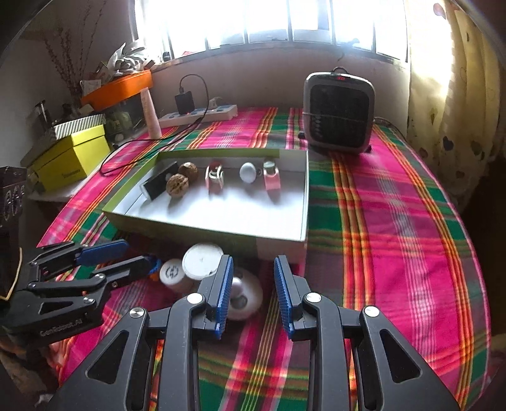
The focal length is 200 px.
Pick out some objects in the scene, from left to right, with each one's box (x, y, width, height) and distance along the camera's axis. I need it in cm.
orange box: [81, 70, 72, 41]; 41.3 cm
shallow green white box: [103, 148, 206, 115]; 21.2 cm
white power strip: [159, 105, 79, 23]; 46.0 cm
walnut: [166, 174, 23, 24]; 23.6 cm
walnut: [178, 162, 21, 21]; 25.2 cm
white round device: [227, 267, 36, 54]; 13.7 cm
white ball: [239, 163, 17, 21]; 24.1 cm
gray portable heater: [303, 72, 72, 81]; 24.7 cm

